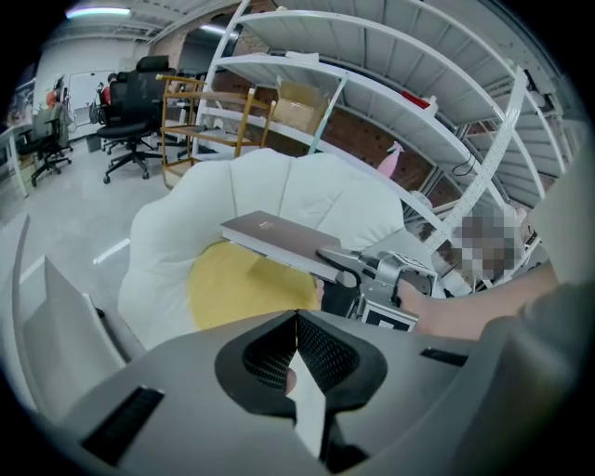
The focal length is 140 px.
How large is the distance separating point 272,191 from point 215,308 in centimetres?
40.2

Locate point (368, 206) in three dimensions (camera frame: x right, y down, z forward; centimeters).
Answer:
(21.4, -9.5, 38.8)

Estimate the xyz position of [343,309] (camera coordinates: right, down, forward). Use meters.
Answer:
(0.069, 0.104, 0.188)

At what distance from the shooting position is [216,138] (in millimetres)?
556

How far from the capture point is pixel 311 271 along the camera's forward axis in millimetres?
238

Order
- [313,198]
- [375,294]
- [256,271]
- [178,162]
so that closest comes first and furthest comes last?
1. [375,294]
2. [256,271]
3. [313,198]
4. [178,162]

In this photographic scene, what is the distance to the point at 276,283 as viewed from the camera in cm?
36.9

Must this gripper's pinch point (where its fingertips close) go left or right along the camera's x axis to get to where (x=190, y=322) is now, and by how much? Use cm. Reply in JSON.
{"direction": "left", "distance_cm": 24.4}

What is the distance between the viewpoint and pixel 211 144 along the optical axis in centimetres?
132.9

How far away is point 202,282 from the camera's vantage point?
302 mm

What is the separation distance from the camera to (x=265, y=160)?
1.534 ft

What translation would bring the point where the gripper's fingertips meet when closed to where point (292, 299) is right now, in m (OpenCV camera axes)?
(-0.020, 0.106, 0.237)

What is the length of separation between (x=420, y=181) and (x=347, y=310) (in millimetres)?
1544

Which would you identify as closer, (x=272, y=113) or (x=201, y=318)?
(x=201, y=318)

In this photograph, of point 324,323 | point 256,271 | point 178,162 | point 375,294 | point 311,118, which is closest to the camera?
point 324,323

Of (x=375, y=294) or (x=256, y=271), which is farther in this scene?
(x=256, y=271)

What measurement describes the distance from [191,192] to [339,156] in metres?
0.726

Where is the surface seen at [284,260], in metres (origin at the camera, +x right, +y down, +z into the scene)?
(-0.023, 0.040, 0.249)

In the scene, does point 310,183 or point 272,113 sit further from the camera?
point 272,113

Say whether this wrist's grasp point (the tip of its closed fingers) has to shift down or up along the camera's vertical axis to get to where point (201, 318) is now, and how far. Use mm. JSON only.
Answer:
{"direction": "down", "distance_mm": 125}

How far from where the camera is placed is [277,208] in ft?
1.656

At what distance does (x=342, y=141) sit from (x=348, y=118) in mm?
231

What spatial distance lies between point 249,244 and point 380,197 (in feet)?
1.292

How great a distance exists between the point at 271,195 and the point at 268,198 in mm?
14

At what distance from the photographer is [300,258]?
23.8 cm

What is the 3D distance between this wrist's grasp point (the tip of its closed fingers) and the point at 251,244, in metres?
0.182

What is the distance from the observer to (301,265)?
24.0 cm
